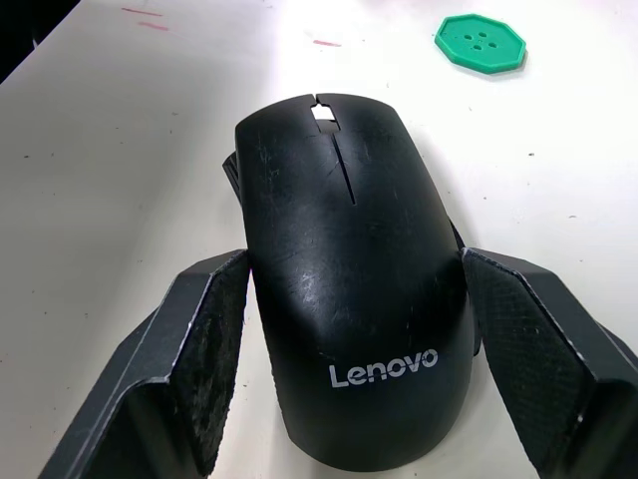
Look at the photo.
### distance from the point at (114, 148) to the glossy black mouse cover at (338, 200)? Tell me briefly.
Just about 11.1 centimeters.

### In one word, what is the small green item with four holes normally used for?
Fastening

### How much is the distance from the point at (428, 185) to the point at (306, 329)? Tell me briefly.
About 6.7 centimeters, straight-line.

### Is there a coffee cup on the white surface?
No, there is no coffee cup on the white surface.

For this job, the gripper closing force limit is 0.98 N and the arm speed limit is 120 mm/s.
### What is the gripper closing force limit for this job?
The gripper closing force limit is 0.98 N.

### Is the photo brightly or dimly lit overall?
Brightly lit

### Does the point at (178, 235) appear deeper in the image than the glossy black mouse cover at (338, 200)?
Yes.

